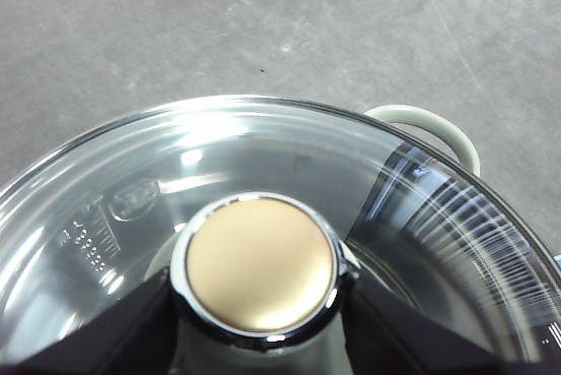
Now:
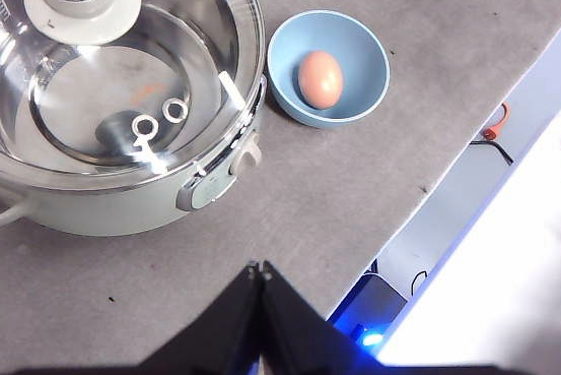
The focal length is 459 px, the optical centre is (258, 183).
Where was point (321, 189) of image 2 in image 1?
out of view
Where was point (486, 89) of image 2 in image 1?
out of view
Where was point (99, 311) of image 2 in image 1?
out of view
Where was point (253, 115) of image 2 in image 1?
out of view
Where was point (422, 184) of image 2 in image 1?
out of view
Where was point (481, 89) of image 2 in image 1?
out of view
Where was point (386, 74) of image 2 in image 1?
out of view
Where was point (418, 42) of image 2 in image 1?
out of view
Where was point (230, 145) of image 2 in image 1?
out of view
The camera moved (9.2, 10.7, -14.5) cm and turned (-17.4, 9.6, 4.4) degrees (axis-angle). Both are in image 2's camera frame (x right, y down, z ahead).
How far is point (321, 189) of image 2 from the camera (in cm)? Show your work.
In image 1: out of view, so can't triangulate
Depth by eye ≈ 45.9 cm
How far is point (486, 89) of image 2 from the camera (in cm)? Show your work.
In image 1: out of view, so can't triangulate
Depth by eye ≈ 52.3 cm
